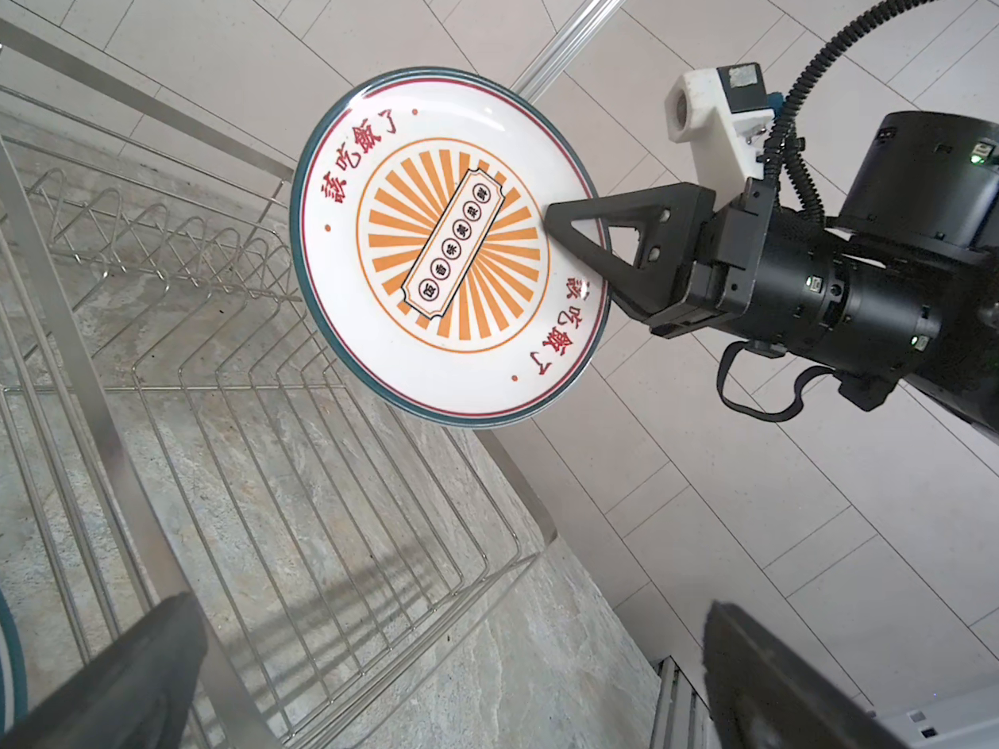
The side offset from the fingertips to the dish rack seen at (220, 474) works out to 150mm left.
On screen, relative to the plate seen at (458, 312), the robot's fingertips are lower.
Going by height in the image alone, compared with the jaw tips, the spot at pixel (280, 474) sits higher.
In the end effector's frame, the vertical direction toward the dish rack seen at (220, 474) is down.
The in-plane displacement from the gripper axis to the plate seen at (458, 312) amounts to 7mm right and 35mm down.
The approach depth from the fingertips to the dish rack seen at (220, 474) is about 213mm.
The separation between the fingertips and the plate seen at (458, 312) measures 193mm.
